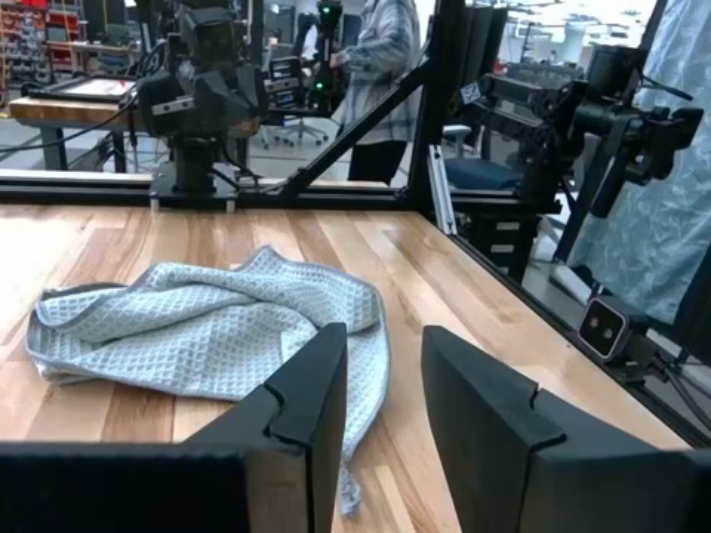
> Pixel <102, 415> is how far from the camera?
~13.1 in
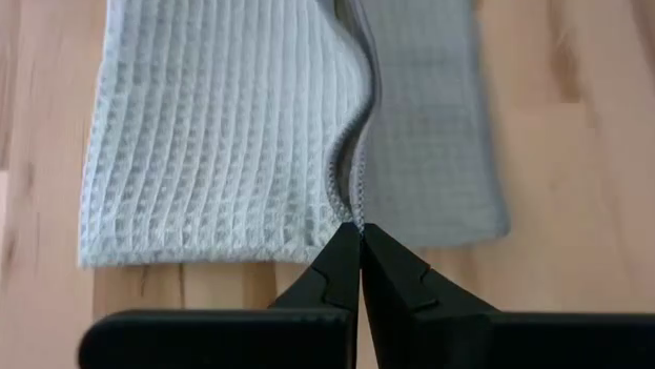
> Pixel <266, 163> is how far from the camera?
~6.6 in
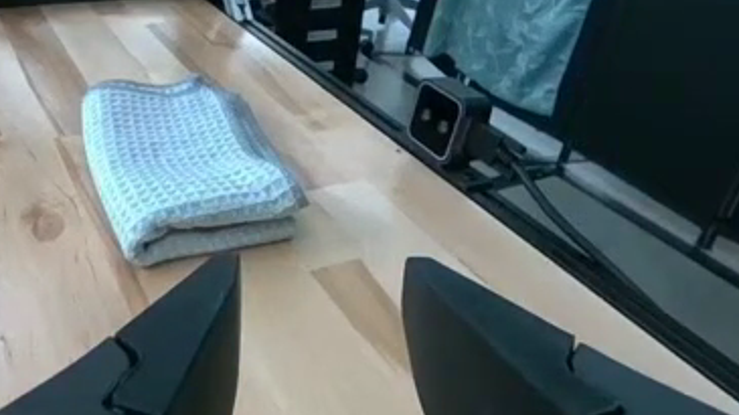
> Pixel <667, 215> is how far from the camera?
~89.3 in
